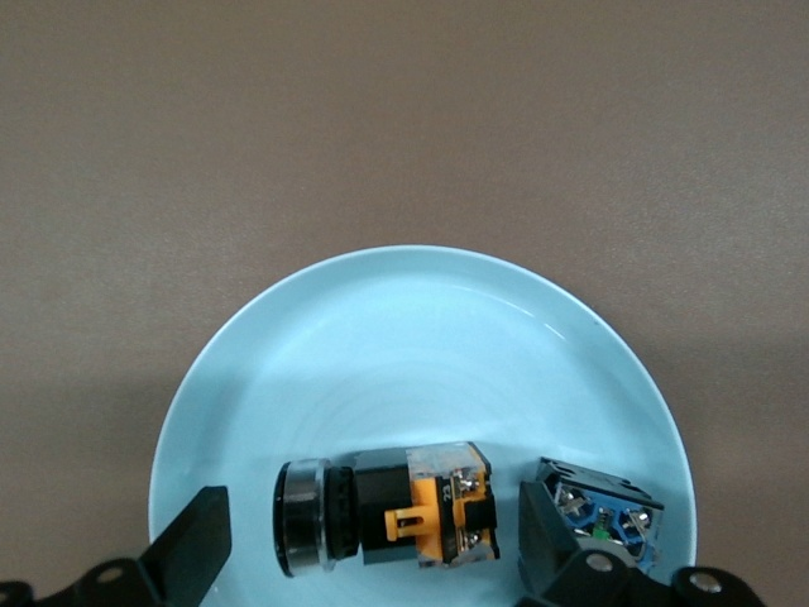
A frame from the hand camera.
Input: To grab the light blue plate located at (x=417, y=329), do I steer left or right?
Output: Right
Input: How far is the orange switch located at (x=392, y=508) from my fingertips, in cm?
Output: 2.0 cm
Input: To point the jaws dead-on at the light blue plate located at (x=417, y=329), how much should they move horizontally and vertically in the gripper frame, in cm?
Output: Right: 1.4 cm and up: 5.3 cm
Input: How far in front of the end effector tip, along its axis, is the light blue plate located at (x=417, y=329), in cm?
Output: 2.1 cm
